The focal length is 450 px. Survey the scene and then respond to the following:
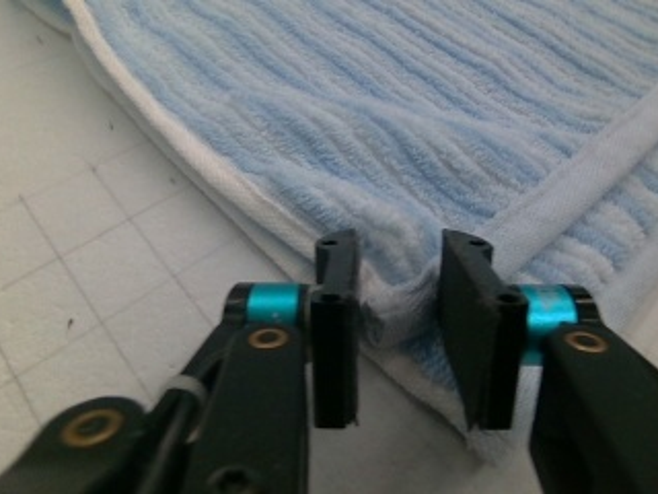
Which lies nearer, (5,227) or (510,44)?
(5,227)

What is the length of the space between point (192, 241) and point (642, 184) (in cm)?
14.4

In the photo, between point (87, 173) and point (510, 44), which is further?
point (510, 44)

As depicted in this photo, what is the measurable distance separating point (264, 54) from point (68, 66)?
6.8 centimetres

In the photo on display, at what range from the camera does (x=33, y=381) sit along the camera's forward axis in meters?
0.103

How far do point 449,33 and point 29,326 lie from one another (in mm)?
169

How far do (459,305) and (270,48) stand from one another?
12.4 centimetres

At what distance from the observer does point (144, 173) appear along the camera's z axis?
0.446ft

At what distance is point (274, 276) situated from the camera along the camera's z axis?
106mm

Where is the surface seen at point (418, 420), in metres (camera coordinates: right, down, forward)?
(0.020, 0.040, 0.100)

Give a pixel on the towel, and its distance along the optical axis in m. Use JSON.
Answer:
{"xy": [434, 114], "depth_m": 0.147}

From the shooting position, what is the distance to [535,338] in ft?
0.238

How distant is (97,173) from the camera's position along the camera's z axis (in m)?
0.136

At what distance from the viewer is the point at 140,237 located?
0.124 meters

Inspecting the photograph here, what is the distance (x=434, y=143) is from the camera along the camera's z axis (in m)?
0.137

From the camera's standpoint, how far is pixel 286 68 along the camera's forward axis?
0.516 feet

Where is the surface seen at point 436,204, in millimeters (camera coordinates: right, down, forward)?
(31, -12, 125)

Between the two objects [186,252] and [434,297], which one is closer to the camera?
[434,297]
